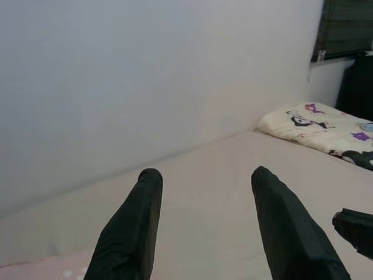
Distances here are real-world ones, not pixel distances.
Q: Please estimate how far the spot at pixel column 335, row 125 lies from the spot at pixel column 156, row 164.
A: 97.7 cm
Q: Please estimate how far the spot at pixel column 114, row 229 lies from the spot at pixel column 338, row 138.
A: 123.9 cm
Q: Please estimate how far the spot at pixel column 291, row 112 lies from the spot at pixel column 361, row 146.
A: 40.7 cm
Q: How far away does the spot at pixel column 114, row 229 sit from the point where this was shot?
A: 6.7 cm
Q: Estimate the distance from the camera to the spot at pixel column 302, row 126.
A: 121.2 cm
